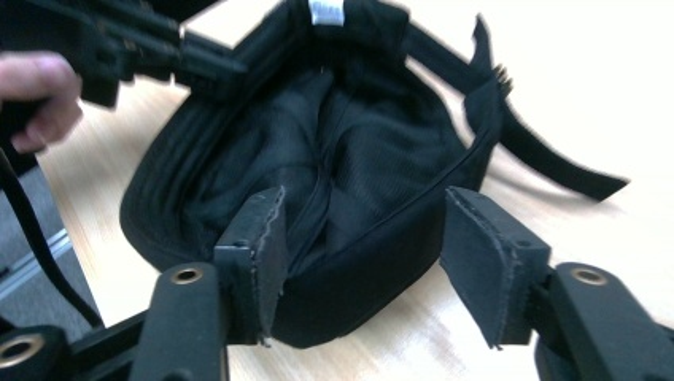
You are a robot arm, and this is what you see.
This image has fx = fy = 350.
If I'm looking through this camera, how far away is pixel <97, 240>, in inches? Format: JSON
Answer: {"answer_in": 8.7}
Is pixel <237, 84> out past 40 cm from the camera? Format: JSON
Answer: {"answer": false}
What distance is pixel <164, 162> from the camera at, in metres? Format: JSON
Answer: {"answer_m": 0.193}
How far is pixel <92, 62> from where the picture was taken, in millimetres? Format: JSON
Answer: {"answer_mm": 172}
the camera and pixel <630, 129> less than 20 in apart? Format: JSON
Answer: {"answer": true}
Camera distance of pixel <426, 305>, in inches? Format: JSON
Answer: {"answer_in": 6.1}
